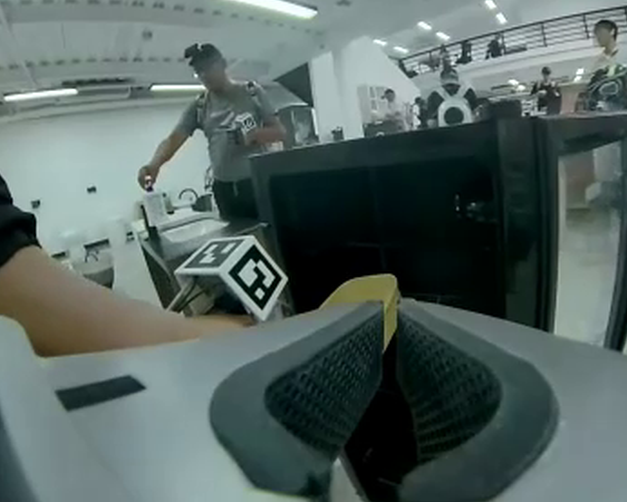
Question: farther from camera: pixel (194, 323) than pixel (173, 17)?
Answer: No.

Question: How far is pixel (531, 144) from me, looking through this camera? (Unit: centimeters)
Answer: 15.2 cm.

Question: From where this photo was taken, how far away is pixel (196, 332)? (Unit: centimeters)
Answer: 26.1 cm.

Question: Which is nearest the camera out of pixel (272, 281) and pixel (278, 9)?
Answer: Pixel (272, 281).

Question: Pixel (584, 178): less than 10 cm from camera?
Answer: No.

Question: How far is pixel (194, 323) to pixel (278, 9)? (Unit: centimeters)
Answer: 295.7 cm.

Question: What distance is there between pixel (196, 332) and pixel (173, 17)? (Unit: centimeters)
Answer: 377.1 cm.

